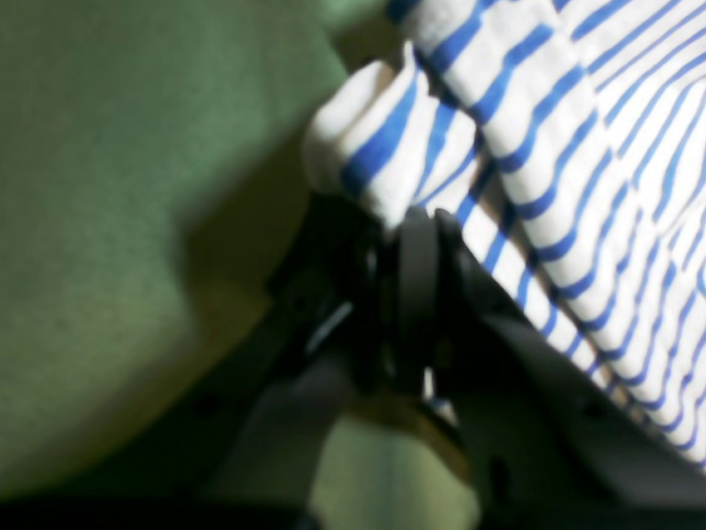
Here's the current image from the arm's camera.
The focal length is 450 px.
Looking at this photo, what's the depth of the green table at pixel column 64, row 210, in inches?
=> ~4.2 inches.
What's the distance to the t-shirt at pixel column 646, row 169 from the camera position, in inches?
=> ~7.6 inches.
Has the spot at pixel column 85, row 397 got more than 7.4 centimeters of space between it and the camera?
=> Yes.
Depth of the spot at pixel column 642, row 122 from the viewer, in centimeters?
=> ~19.2 centimeters.
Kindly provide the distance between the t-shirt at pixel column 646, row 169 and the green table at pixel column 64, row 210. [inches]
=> ~8.6 inches.
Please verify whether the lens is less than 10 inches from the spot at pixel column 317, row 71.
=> Yes.
